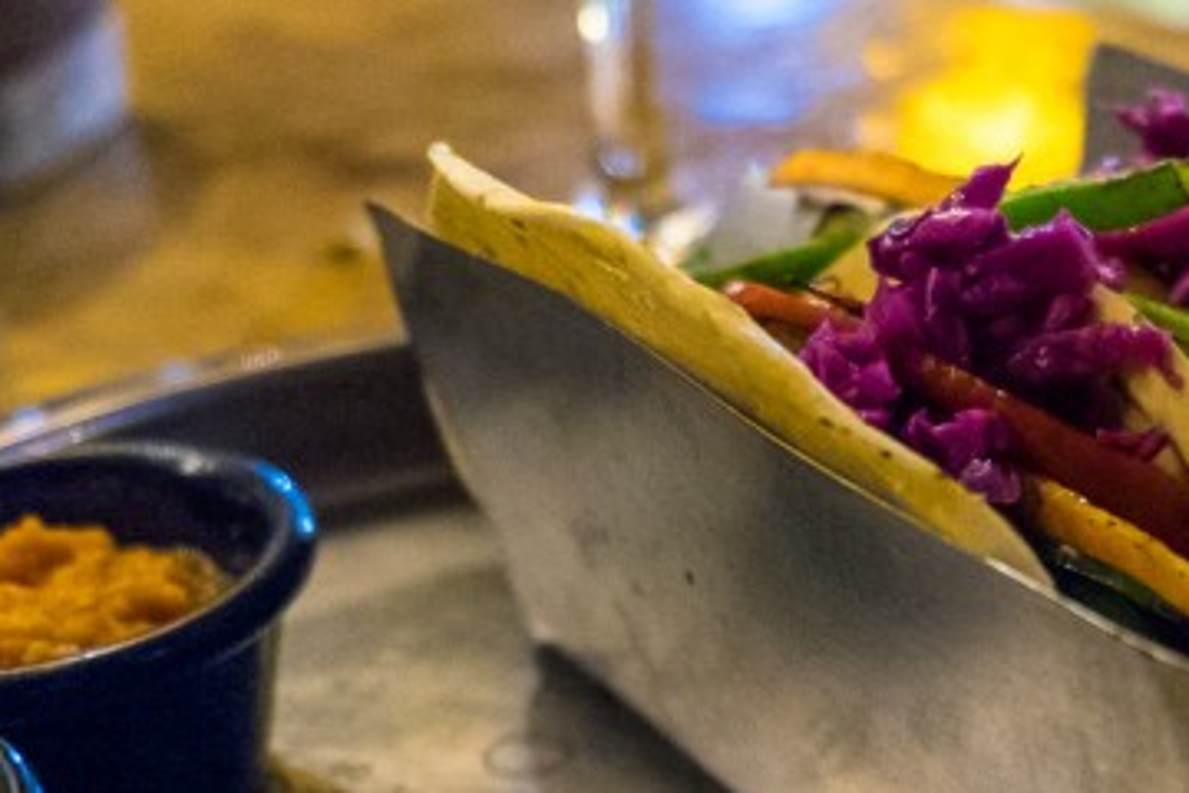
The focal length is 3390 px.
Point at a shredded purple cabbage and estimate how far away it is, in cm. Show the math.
Pixel: (979, 328)
Edges: (824, 384), (1121, 272)
Size in the image = √((1121 − 824)² + (384 − 272)²) = 317 px
Physical size ≈ 4.0 cm
Distance = focal length × physical size / size in the image = 3390 × 4.0 / 317 = 42.8 cm
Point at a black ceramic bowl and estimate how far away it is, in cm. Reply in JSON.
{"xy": [113, 702], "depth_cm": 43.0}
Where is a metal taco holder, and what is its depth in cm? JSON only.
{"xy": [1081, 712], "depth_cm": 37.8}
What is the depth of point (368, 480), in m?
0.541
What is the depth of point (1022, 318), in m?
0.425
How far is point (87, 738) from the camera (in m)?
0.433
